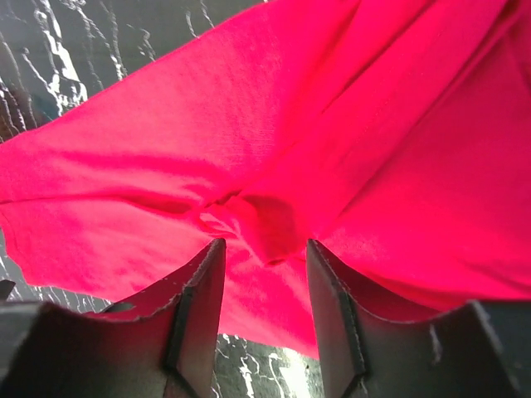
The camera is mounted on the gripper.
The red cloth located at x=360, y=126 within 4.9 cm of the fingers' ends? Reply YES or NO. NO.
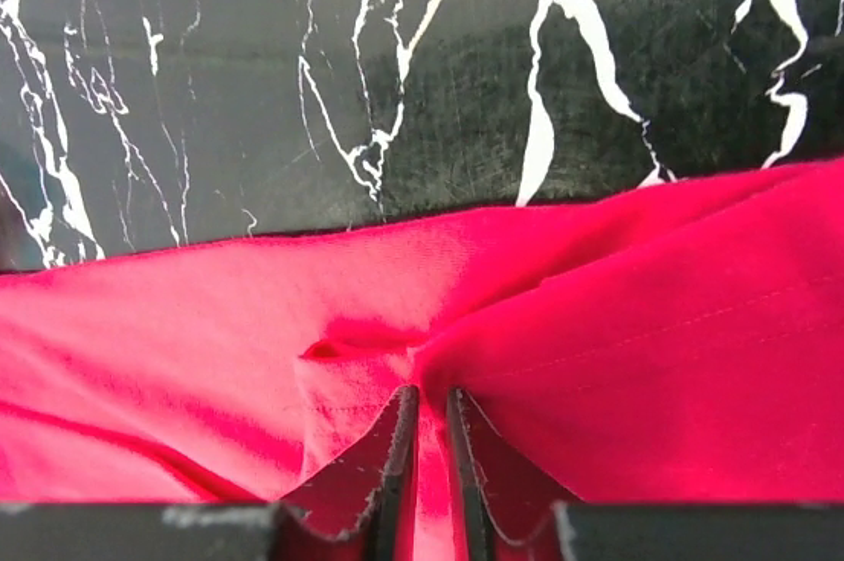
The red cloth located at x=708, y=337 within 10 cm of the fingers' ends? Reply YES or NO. YES.
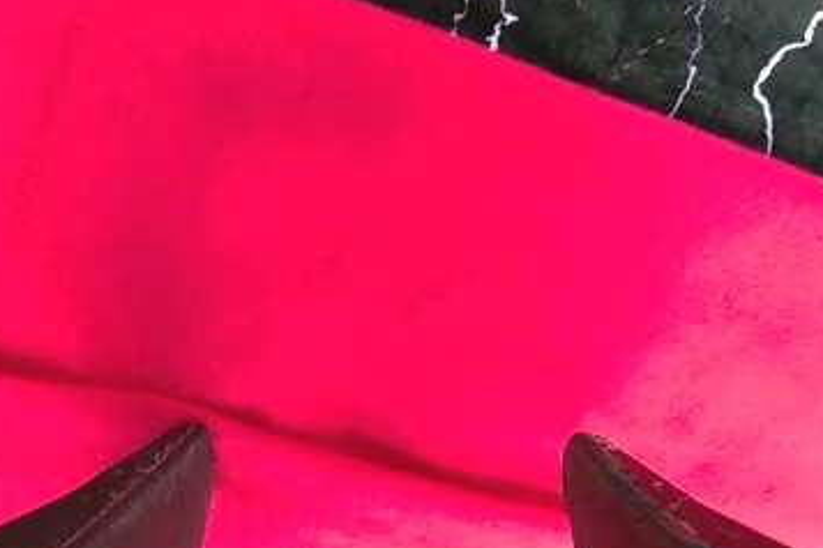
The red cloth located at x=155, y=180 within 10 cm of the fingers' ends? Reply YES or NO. YES.
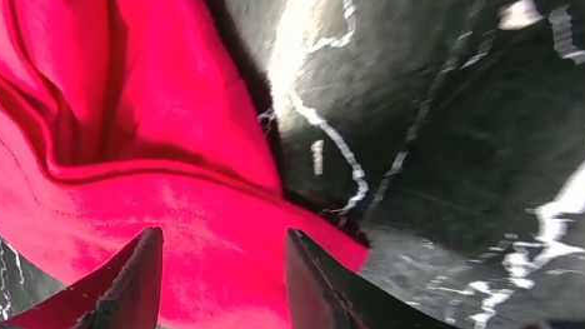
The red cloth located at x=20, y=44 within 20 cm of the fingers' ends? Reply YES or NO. YES.
